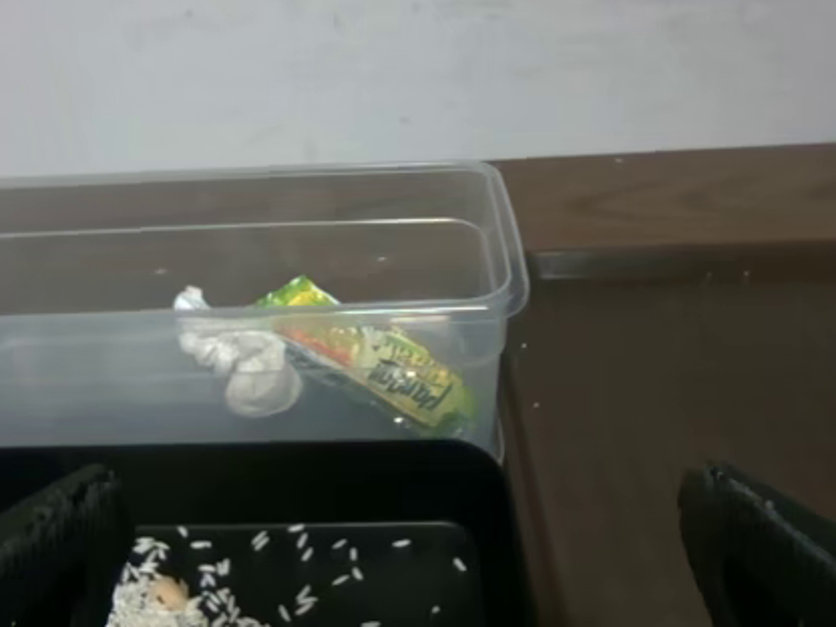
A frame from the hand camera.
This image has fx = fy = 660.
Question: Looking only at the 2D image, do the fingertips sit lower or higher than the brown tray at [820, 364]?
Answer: The fingertips are lower in the 2D image.

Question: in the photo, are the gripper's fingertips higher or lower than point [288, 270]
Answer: The gripper's fingertips are lower in the photo.

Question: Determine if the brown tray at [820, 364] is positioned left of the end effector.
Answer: No

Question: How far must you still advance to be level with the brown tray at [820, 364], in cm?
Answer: Around 22.4 centimeters to go.

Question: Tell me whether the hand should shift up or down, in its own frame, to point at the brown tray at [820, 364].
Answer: Shift down.

